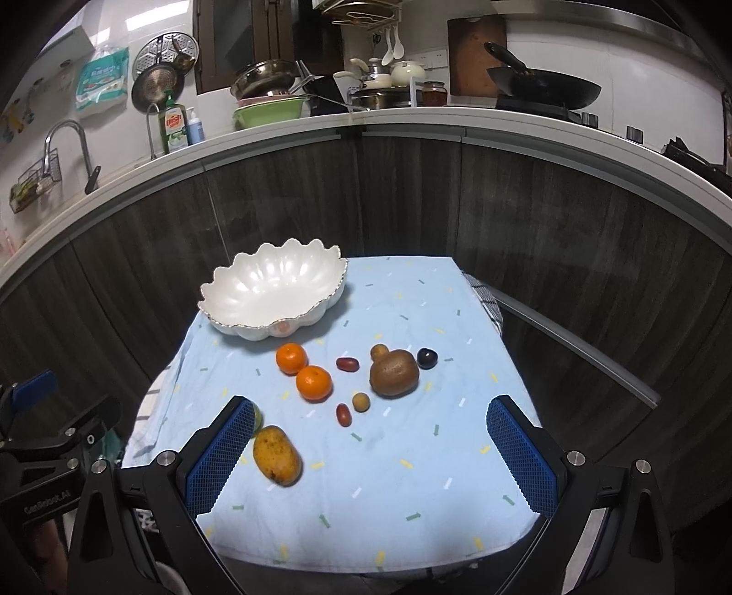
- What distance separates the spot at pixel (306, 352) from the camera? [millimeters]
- 427 millimeters
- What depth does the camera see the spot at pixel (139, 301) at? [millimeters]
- 558 millimeters
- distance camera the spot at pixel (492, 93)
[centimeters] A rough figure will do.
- 73 centimeters
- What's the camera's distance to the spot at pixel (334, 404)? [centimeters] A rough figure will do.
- 35 centimeters
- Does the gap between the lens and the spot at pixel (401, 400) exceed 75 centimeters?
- No
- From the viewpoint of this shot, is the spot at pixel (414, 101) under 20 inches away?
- No
